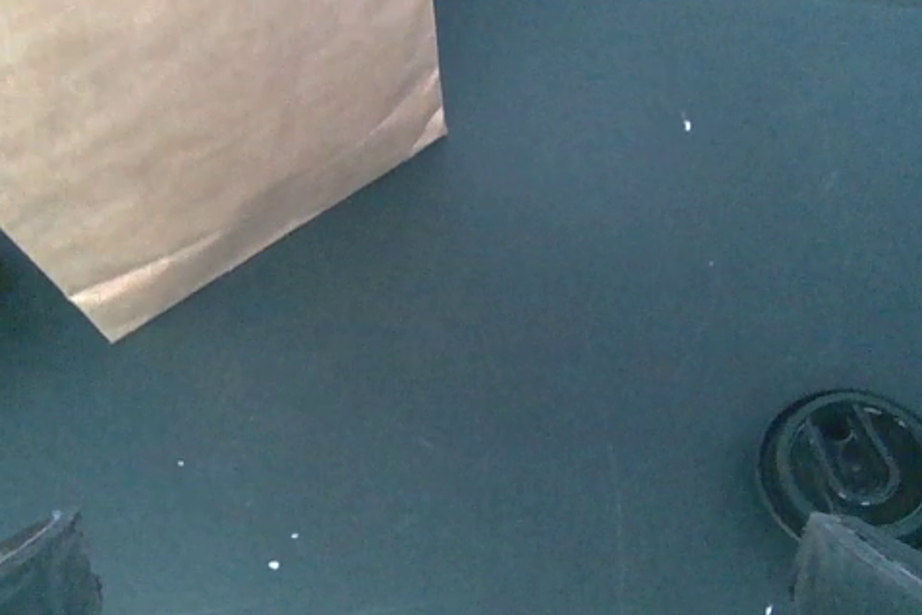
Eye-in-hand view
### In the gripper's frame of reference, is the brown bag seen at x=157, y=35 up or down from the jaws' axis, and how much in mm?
Should be 30 mm up.

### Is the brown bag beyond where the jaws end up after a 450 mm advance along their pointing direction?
No.

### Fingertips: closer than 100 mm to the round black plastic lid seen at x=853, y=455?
No.

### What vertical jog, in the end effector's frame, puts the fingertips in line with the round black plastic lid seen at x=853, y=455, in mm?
The gripper should go 154 mm down.

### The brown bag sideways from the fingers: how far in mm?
I'd say 122 mm left.

